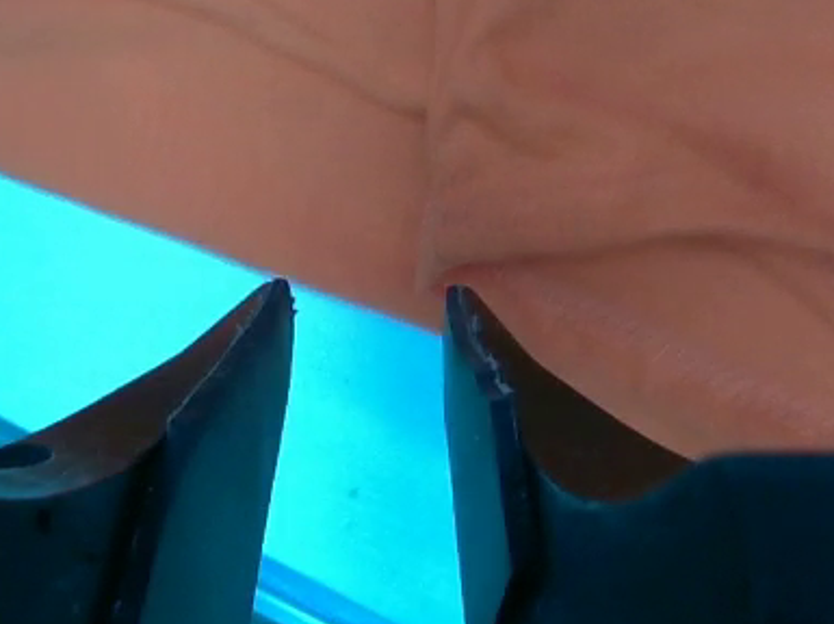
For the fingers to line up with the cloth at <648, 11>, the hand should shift 6.2 cm to the right.
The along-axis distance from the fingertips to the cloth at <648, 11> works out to 7.5 cm.
